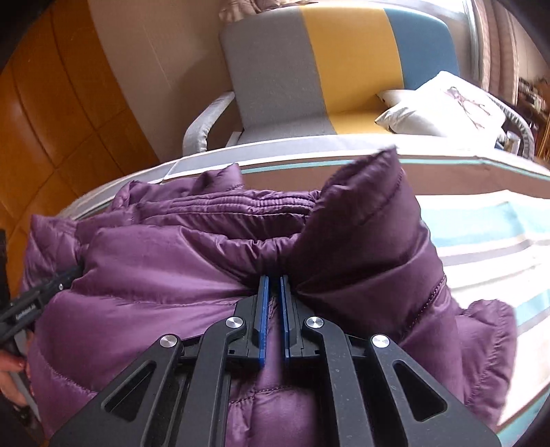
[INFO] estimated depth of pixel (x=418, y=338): 0.072 m
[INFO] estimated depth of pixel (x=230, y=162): 0.263 m
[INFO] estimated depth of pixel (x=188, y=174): 0.266 m
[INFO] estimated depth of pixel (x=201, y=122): 0.558 m
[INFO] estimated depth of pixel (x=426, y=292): 0.078 m
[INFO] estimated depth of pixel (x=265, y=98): 0.796 m
